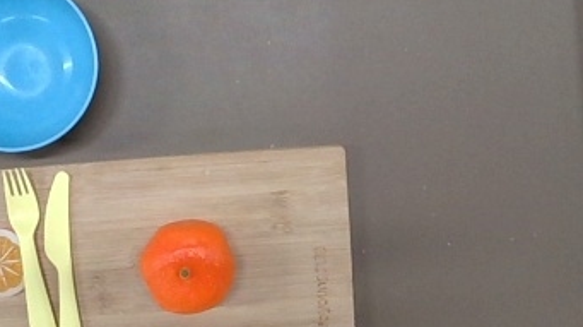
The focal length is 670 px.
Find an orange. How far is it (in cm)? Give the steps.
Location: (188, 266)
Edge pixels: (171, 222), (205, 308)
Apparent size = √((205 - 171)² + (308 - 222)²) = 92 px
Physical size ≈ 7.2 cm
Depth = focal length · physical size / apparent size = 670 · 7.2 / 92 = 52.4 cm
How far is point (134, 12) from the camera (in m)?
0.551
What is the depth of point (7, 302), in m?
0.555
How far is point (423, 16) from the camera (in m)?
0.556
